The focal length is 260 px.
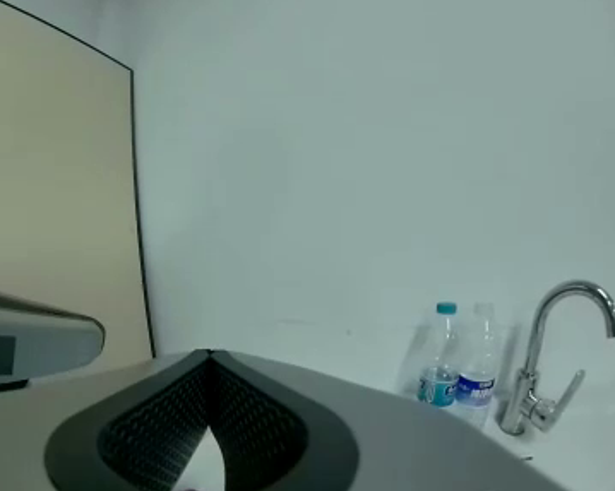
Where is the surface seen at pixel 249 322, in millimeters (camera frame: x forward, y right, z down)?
(564, -124, 176)

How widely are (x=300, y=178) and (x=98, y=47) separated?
121.5 cm

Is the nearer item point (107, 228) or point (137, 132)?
point (107, 228)

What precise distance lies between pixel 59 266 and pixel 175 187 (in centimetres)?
36.4

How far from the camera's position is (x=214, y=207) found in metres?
0.594

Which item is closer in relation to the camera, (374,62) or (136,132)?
(374,62)

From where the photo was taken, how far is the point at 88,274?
1.504ft

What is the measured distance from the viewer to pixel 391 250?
50.9 centimetres

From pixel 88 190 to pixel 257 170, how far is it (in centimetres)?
44.8

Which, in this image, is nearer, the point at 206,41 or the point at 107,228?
the point at 107,228

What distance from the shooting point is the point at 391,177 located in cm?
51.2

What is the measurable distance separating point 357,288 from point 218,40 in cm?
78.1

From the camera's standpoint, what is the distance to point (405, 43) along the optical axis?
19.91 inches

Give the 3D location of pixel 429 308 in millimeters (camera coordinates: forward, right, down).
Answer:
(489, 229, 116)

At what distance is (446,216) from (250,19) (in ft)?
2.374

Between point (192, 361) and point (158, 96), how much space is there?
2.891 feet

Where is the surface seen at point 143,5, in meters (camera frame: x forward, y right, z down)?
(0.721, -0.640, -1.095)

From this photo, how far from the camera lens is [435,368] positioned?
0.427 m

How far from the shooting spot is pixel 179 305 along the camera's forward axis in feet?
1.986

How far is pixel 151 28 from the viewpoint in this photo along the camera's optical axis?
2.267ft

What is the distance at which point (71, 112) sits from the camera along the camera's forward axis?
45.4cm
